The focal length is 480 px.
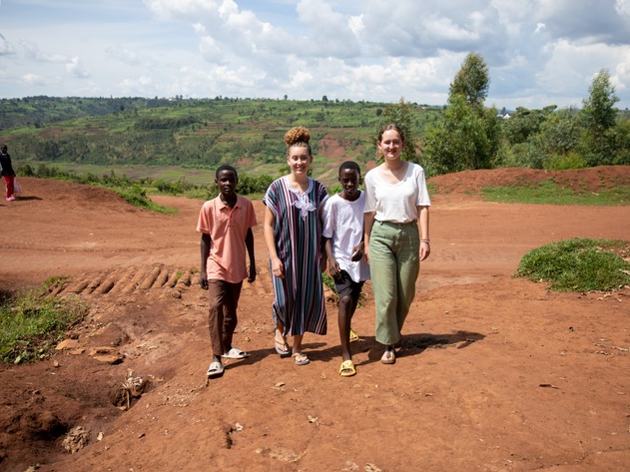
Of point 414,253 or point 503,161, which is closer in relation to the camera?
point 414,253

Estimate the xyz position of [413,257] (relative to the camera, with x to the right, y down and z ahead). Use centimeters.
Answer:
(76, 17, 367)

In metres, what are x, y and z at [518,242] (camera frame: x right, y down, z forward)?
(4.26, 0.15, 9.92)

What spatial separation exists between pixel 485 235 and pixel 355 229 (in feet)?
25.9

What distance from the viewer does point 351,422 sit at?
2.99 m

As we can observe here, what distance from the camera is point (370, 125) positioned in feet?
261

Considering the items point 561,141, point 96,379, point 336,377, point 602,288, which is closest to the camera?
point 336,377

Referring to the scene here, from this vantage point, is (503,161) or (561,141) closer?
(561,141)

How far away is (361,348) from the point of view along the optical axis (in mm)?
4256

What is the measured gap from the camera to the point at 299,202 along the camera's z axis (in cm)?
377

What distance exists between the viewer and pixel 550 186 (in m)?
16.0

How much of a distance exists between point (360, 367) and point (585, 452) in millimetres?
1678

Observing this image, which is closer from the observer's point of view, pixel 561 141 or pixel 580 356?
pixel 580 356

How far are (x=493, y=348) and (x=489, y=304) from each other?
1615 mm

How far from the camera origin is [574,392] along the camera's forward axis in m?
3.07

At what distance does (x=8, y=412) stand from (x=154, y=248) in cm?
610

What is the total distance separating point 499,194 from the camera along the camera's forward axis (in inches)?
629

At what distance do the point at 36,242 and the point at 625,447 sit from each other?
10.0 meters

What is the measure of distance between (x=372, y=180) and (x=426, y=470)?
2026 mm

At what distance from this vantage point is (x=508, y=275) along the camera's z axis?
7558mm

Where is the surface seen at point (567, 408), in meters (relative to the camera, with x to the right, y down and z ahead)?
(1.54, 1.05, 2.89)

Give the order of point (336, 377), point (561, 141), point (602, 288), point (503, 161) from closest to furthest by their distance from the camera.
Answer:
point (336, 377), point (602, 288), point (561, 141), point (503, 161)

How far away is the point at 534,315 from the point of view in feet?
15.9
